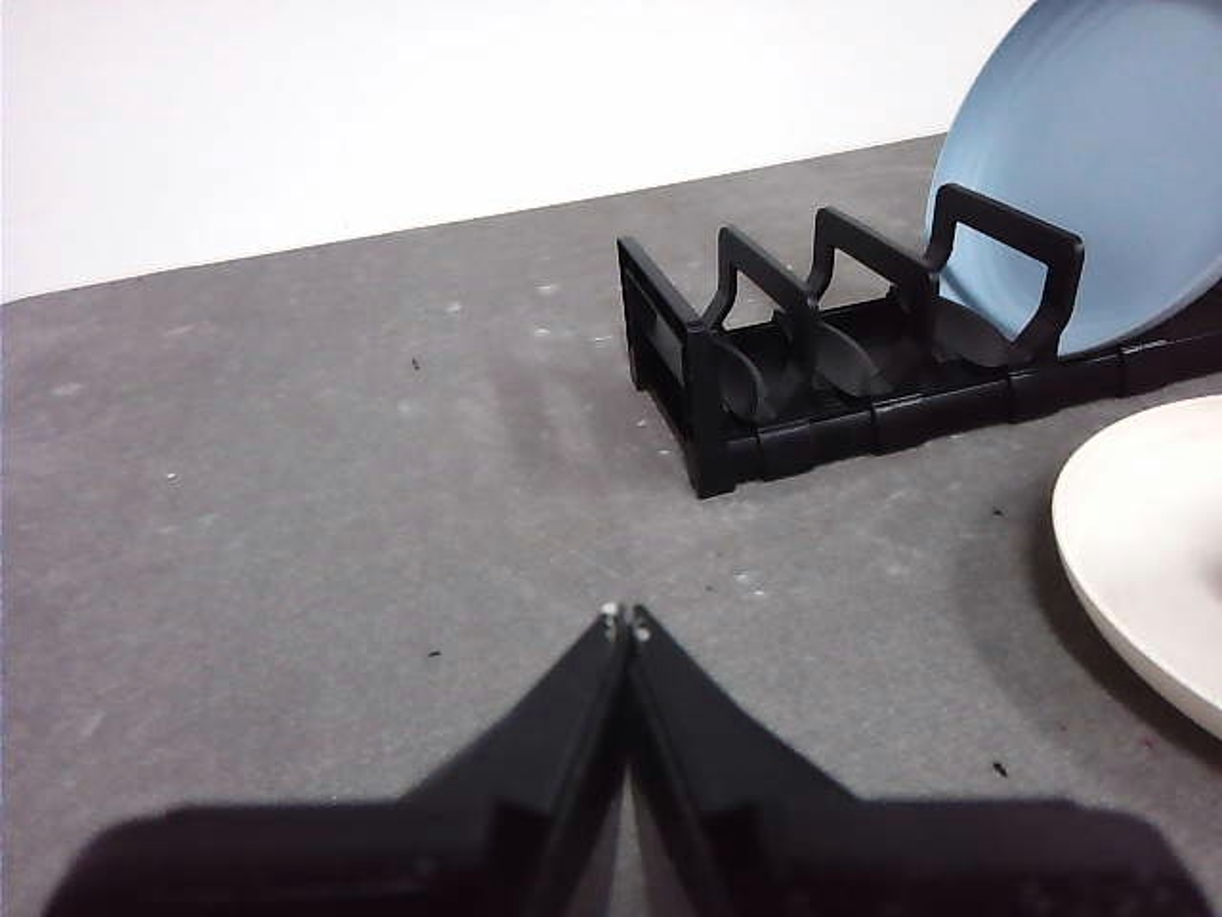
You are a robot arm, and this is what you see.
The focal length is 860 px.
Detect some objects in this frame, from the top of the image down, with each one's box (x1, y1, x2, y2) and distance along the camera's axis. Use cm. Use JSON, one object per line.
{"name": "light blue plate", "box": [930, 0, 1222, 355], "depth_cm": 41.5}
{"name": "black dish rack", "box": [619, 185, 1222, 497], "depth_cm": 39.6}
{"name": "white plate", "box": [1052, 395, 1222, 737], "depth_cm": 31.6}

